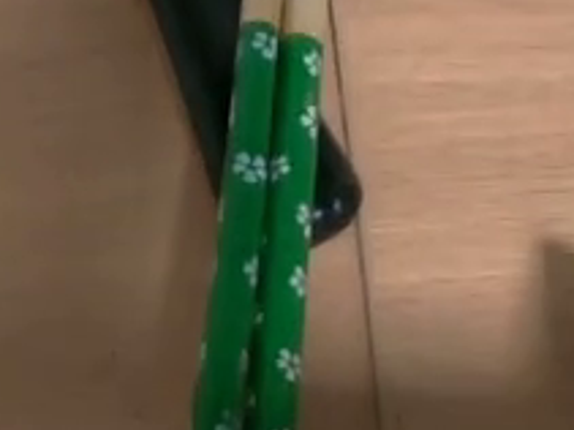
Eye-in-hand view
Which object has the greater depth, pixel (110,170) or pixel (235,202)?
Options: pixel (235,202) | pixel (110,170)
pixel (110,170)
For this image, is the camera closer to pixel (276,262) or not, when compared with the black utensil handle at pixel (194,4)?
Options: Yes | No
Yes
Could you check if pixel (145,115) is closer to the camera than 10 cm?
Options: Yes | No
No
Camera distance of pixel (115,200)?
Options: 8.2 cm | 16.8 cm
16.8 cm
I'd like the distance from the camera to pixel (44,319).
Options: 25.6 cm | 9.7 cm | 15.8 cm | 41.6 cm
15.8 cm
What's the straight distance from pixel (145,115) over to the black utensil handle at pixel (194,4) in cm?
2.4 cm
